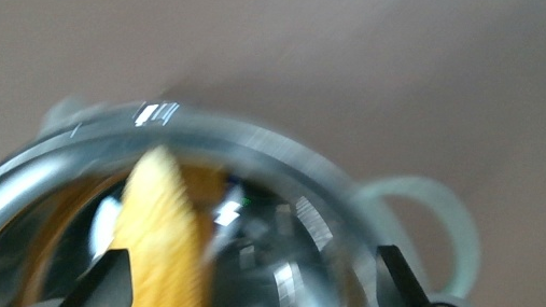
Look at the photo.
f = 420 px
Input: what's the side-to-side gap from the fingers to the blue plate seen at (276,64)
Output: not in view
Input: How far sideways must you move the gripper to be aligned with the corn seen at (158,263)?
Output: left 4.8 cm
